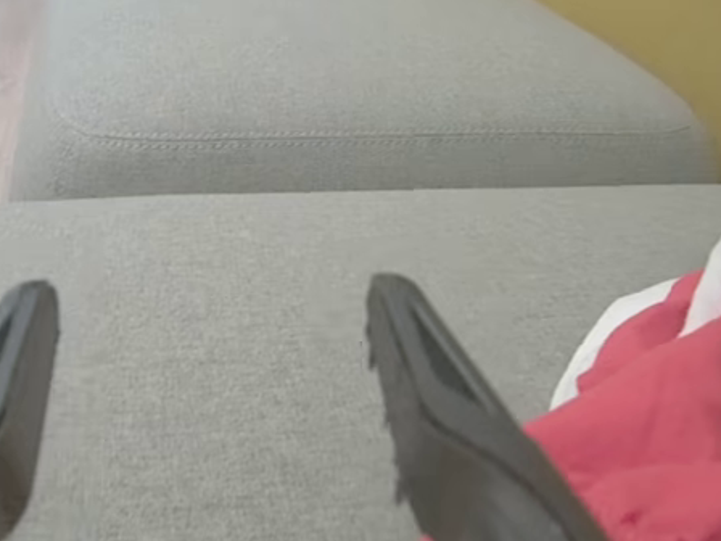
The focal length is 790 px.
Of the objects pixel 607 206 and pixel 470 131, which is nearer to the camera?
pixel 607 206

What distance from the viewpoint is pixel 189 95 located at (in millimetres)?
567

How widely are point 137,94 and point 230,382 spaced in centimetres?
36.3

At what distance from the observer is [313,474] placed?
24.1 centimetres

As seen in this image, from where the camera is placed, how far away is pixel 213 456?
0.240 m

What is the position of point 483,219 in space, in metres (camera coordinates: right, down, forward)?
(0.059, -0.025, 0.405)

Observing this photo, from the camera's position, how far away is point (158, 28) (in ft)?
2.131

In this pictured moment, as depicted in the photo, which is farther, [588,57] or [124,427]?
[588,57]

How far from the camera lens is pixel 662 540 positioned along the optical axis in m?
0.144

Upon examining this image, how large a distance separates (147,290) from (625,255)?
215mm

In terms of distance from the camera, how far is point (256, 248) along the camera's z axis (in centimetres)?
35.3

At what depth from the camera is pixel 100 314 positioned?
29.4 centimetres

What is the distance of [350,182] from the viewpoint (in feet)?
1.906

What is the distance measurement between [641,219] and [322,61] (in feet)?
0.980

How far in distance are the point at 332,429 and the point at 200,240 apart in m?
0.135

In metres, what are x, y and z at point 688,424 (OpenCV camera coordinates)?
(0.072, 0.034, 0.192)

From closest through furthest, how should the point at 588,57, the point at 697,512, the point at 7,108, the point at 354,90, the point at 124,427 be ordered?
the point at 697,512 < the point at 124,427 < the point at 354,90 < the point at 588,57 < the point at 7,108

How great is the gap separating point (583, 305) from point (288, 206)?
0.147 meters

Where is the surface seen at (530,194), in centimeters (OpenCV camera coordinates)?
(8.8, -4.1, 44.3)

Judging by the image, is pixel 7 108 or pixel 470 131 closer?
pixel 470 131

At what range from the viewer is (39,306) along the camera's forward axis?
3.61 inches

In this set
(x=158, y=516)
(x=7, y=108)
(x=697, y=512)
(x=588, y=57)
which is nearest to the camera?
(x=697, y=512)

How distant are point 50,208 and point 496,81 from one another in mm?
399
